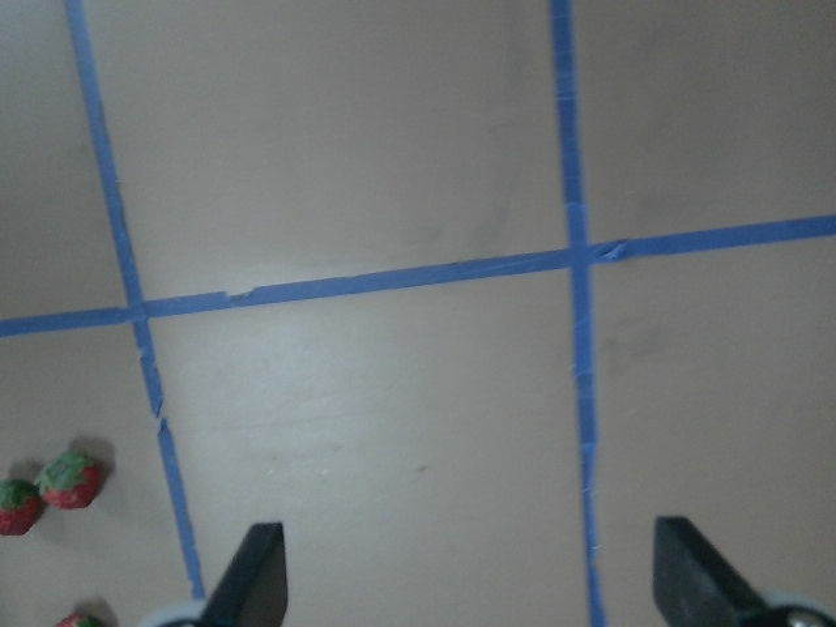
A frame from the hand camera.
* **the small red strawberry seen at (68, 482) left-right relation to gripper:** left
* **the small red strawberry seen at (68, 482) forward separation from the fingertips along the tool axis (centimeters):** 25.9
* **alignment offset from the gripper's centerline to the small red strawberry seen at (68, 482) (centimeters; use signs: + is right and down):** -26.5, 8.9
